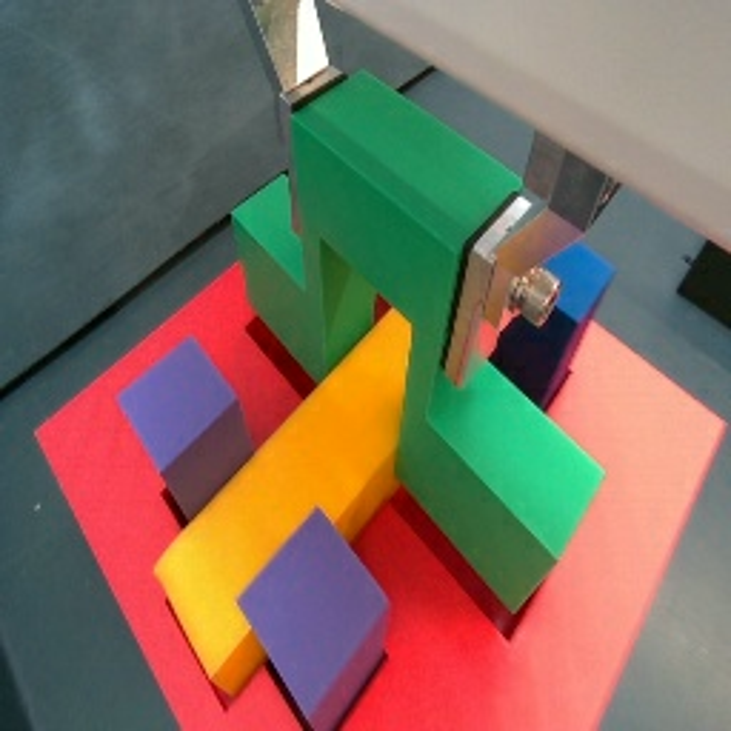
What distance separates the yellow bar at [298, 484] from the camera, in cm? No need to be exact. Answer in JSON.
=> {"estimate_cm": 17}
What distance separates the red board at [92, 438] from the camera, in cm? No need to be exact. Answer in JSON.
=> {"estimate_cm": 21}
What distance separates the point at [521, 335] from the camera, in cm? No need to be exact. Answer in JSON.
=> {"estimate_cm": 19}
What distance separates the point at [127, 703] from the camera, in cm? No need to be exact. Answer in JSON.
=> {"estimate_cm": 20}
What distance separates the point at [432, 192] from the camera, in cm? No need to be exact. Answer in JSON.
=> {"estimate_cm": 11}
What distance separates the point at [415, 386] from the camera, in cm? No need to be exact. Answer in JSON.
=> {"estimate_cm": 14}
